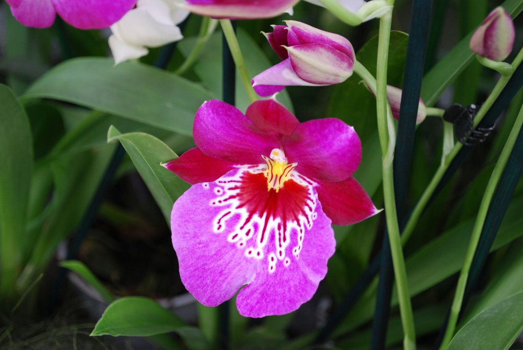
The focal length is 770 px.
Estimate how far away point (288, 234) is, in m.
0.283
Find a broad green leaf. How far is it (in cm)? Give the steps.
Position in the image: (124, 91)
Opposite edges: (38, 80), (209, 99)
Span in pixels = sqrt((209 - 38)^2 + (99 - 80)^2) = 172 px
Real span ≈ 8.5 cm
Depth = focal length * real span / span in pixels = 770 * 8.5 / 172 = 38.1 cm
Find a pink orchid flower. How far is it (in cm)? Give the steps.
Position in the image: (263, 204)
Opposite edges: (216, 304), (295, 117)
Span in pixels = sqrt((295 - 216)^2 + (304 - 117)^2) = 203 px
Real span ≈ 7.5 cm
Depth = focal length * real span / span in pixels = 770 * 7.5 / 203 = 28.4 cm
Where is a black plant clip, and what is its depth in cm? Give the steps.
Position in the image: (466, 124)
Opposite edges: (450, 106), (481, 142)
Span in pixels = sqrt((481 - 450)^2 + (142 - 106)^2) = 48 px
Real span ≈ 1.8 cm
Depth = focal length * real span / span in pixels = 770 * 1.8 / 48 = 28.9 cm
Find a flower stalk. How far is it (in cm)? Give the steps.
Position in the image: (389, 180)
Opposite edges: (389, 0), (407, 348)
Span in pixels = sqrt((407 - 389)^2 + (348 - 0)^2) = 348 px
Real span ≈ 12.7 cm
Depth = focal length * real span / span in pixels = 770 * 12.7 / 348 = 28.1 cm
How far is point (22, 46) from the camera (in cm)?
47.4
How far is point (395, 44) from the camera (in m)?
0.322
